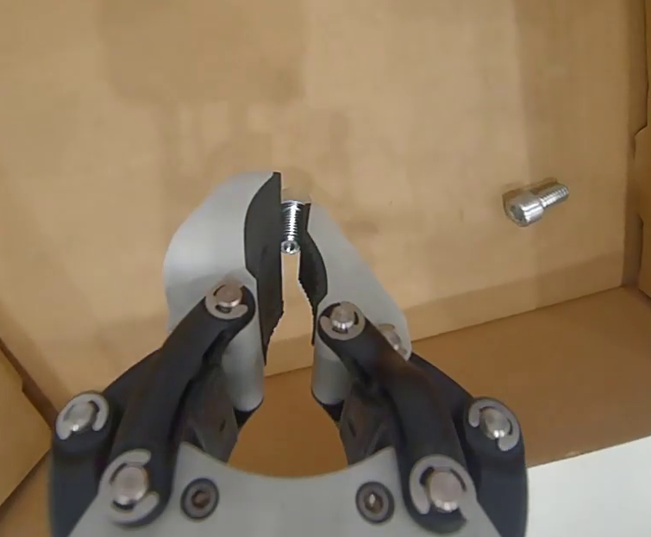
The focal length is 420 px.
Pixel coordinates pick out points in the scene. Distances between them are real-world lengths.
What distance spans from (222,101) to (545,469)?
27.0 cm

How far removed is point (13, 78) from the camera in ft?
0.418

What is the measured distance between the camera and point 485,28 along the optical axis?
0.442ft

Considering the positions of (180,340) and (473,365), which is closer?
(180,340)

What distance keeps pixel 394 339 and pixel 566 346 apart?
11.7 cm

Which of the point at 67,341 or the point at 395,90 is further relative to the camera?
the point at 67,341

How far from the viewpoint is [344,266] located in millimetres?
111

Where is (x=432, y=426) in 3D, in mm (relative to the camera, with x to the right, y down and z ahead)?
(18, 27, 76)

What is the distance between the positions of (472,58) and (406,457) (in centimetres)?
13.0

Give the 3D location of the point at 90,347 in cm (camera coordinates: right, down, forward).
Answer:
(-11.0, 3.8, 18.8)

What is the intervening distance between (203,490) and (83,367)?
163mm

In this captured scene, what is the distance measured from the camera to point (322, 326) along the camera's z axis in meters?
0.094

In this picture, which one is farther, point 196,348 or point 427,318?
point 427,318

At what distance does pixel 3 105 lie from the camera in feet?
0.432

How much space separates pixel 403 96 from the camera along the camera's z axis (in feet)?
0.472

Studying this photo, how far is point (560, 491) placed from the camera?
27.5 cm

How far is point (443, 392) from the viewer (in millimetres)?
89

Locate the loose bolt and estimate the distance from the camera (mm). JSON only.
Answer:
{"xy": [534, 202], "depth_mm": 160}
